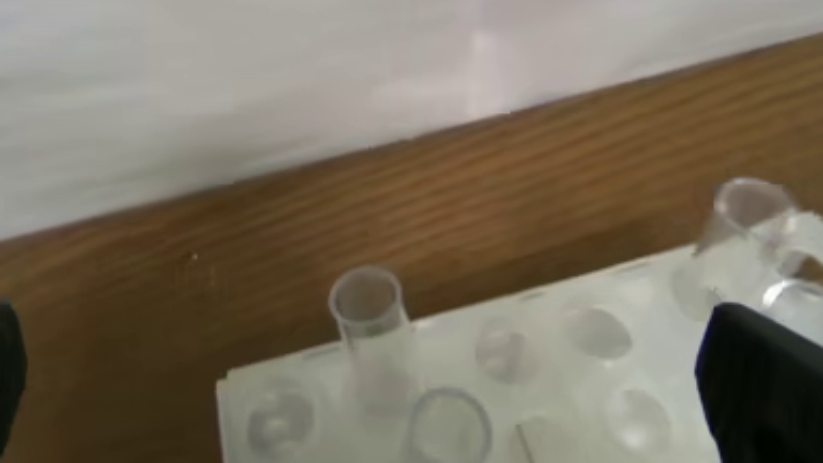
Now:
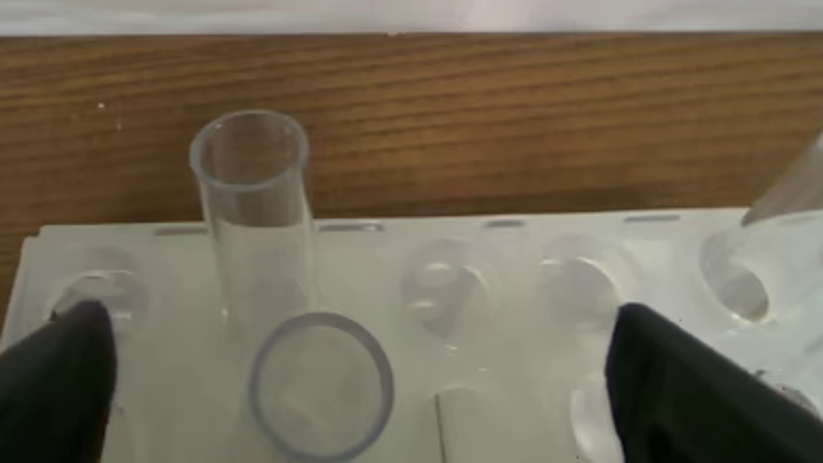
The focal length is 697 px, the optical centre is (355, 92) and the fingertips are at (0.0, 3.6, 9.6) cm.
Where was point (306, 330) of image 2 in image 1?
[430, 402]
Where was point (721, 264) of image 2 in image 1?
[686, 287]
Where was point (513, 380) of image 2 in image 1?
[564, 403]
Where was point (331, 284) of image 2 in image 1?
[428, 364]
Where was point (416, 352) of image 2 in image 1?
[496, 398]
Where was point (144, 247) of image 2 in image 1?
[299, 370]
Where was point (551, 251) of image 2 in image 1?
[569, 306]
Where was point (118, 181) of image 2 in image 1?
[228, 315]
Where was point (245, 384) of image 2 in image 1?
[399, 450]
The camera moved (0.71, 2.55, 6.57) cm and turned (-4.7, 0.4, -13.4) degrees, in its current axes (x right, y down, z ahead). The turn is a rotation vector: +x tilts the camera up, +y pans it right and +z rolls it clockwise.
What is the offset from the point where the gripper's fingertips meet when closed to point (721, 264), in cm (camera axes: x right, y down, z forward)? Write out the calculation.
Same point in image 1: (686, 287)
Lens distortion: small
With the camera's turn undone = (686, 287) rotated by (4.7, -0.4, 13.4) degrees = (626, 295)
Parallax in x = 626 − 721 = -95 px
Pixels from centre = 626 − 355 = 271 px
Depth = (focal length × move right − pixels from centre × move ahead) ÷ parallax = (697 × 0.71 − 271 × 6.57) ÷ (-95) = (494.87 − 1780.47) ÷ (-95) = -1285.6 ÷ (-95) = 13.5 cm
Right of the camera = (x − centre x) × depth ÷ focal length = (721 − 355) × 13.5 ÷ 697 = 7.1 cm
Down from the camera = (y − centre y) × depth ÷ focal length = (264 − 92) × 13.5 ÷ 697 = 3.3 cm
From the fingertips = (right, down, depth) − fingertips = (7.1, 3.3, 13.5) − (0.0, 3.6, 9.6) = (7.1, -0.3, 3.9) cm
Between the fingers? no
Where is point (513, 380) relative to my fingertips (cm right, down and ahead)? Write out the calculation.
Same point in image 1: (564, 403)
Lens distortion: small
With the camera's turn undone = (564, 403) rotated by (4.7, -0.4, 13.4) degrees = (483, 374)
Parallax in x = 483 − 513 = -30 px
Pixels from centre = 483 − 355 = 128 px
Depth = (focal length × move right − pixels from centre × move ahead) ÷ parallax = (697 × 0.71 − 128 × 6.57) ÷ (-30) = (494.87 − 840.96) ÷ (-30) = -346.09 ÷ (-30) = 11.5 cm
Right of the camera = (x − centre x) × depth ÷ focal length = (513 − 355) × 11.5 ÷ 697 = 2.6 cm
Down from the camera = (y − centre y) × depth ÷ focal length = (380 − 92) × 11.5 ÷ 697 = 4.8 cm
From the fingertips = (right, down, depth) − fingertips = (2.6, 4.8, 11.5) − (0.0, 3.6, 9.6) = (2.6, 1.2, 1.9) cm
Between the fingers? no
